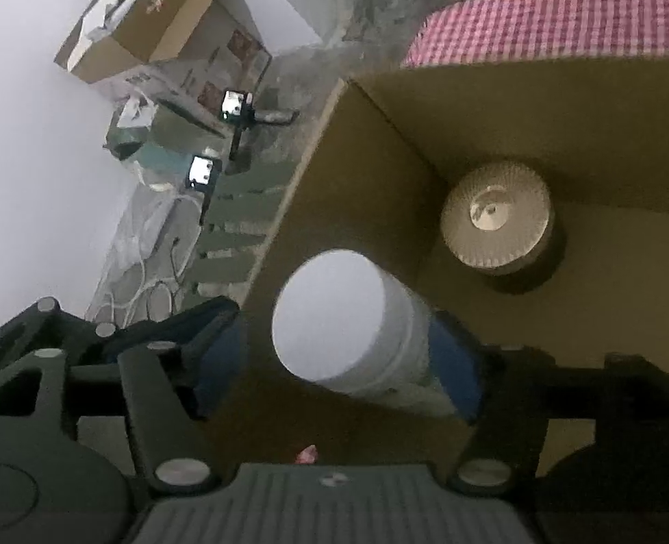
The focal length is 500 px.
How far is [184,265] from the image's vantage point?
1.35m

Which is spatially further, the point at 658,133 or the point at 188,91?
the point at 188,91

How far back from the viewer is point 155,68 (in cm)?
121.5

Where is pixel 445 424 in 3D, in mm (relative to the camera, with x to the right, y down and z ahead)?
(60, 85, 271)

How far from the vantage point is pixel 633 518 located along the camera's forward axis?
47mm

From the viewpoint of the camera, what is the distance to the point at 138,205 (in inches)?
63.49

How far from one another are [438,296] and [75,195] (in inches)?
60.48

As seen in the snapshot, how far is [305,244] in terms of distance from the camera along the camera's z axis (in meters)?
0.24

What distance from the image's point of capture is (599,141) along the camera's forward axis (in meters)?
0.21

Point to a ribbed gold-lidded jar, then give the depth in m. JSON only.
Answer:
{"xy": [498, 222], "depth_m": 0.250}

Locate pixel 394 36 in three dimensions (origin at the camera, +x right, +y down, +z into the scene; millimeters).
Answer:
(152, -589, 1199)

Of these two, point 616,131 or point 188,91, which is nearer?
point 616,131

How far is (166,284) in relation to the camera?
136.9 cm

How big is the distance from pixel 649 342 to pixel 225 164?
4.124 ft

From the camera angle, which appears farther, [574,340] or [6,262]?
[6,262]

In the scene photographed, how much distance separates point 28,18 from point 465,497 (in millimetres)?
1724

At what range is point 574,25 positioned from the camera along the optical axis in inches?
12.81

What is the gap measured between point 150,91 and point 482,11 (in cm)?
119.2

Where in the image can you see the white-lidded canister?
(337, 325)
